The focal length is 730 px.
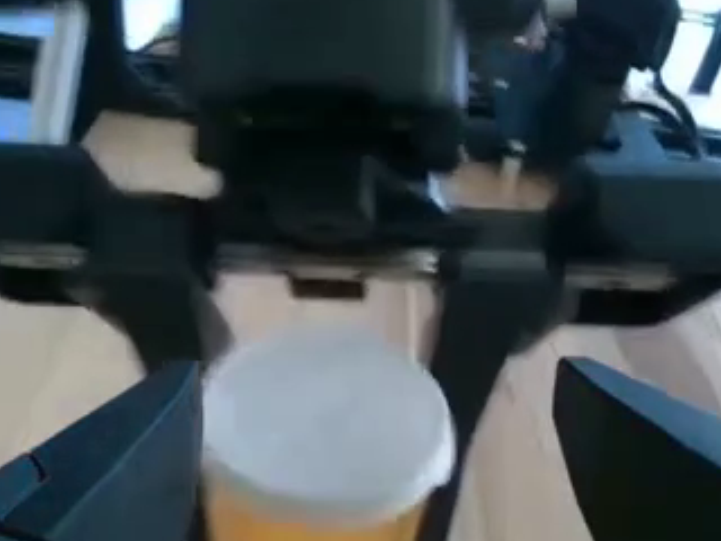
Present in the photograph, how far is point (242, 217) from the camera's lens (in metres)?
0.16

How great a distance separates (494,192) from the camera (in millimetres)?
519

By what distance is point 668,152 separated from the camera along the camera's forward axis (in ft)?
1.85

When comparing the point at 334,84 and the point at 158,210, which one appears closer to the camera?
the point at 334,84

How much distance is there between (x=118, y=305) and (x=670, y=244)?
0.12 meters

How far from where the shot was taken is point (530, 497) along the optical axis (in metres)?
0.33

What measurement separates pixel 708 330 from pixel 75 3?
17.54 inches

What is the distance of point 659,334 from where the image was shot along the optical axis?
42.8 cm

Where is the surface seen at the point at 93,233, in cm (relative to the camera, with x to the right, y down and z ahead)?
(-5.5, -0.8, 14.7)

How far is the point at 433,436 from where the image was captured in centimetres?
13.6

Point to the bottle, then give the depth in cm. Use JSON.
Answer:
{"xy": [312, 533], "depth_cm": 12.6}

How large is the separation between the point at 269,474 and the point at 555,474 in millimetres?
248

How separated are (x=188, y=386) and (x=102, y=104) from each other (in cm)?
48.5

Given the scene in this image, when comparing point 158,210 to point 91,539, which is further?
point 158,210

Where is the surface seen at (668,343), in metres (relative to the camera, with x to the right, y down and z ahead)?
(0.173, 0.041, 0.422)

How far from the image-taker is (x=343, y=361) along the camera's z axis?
5.81 inches

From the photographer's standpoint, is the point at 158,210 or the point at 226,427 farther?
the point at 158,210

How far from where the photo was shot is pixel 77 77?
47.1cm
